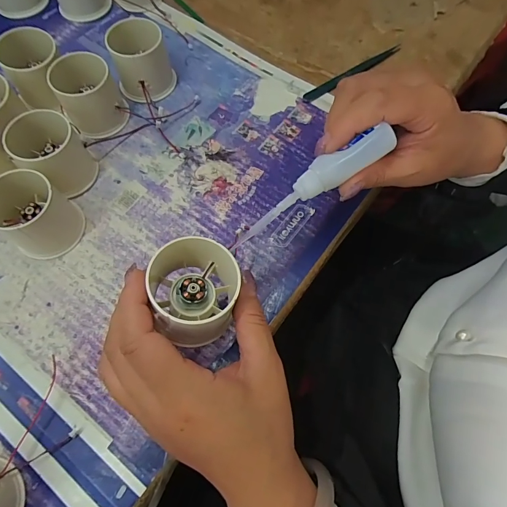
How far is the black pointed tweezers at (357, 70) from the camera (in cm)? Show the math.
Opposite edges: (303, 100), (400, 47)
Actual span parallel to the image plane: about 11.4 cm
Apparent span = sqrt((400 - 303)^2 + (100 - 47)^2) = 111 px
Focal length: about 350 px
Distance = focal length * actual span / apparent span = 350 * 11.4 / 111 = 35.9 cm
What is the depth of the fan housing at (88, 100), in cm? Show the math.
Opposite edges: (67, 53), (109, 136)
Actual span parallel to the image plane: about 8.5 cm
Apparent span = sqrt((109 - 67)^2 + (136 - 53)^2) = 93 px
Distance = focal length * actual span / apparent span = 350 * 8.5 / 93 = 32.0 cm
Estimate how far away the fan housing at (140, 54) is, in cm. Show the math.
Opposite edges: (128, 18), (155, 101)
Actual span parallel to the image plane: about 8.4 cm
Apparent span = sqrt((155 - 128)^2 + (101 - 18)^2) = 87 px
Distance = focal length * actual span / apparent span = 350 * 8.4 / 87 = 33.8 cm
